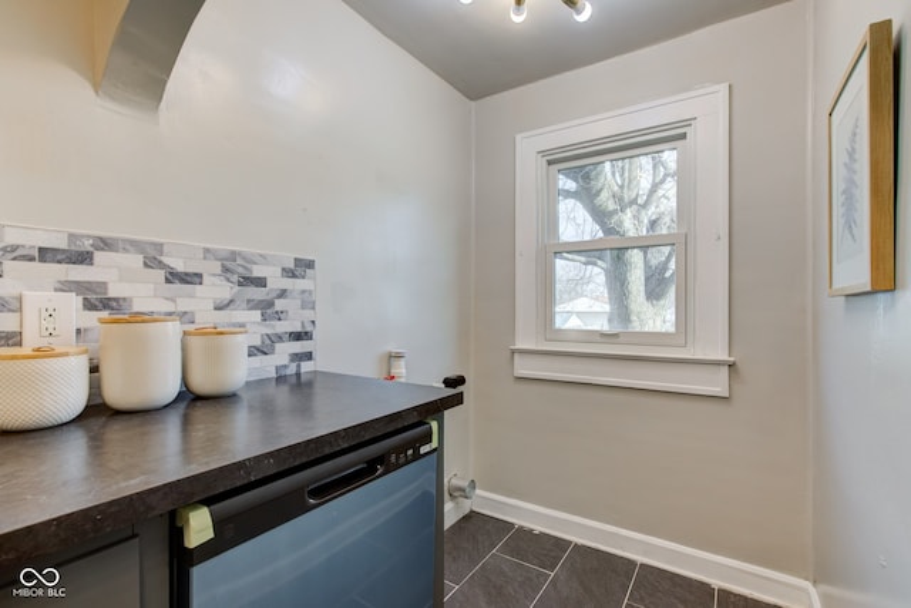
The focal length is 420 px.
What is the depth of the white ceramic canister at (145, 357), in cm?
85.6
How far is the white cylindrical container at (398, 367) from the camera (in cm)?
175.7
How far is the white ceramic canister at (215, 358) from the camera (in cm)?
100.3
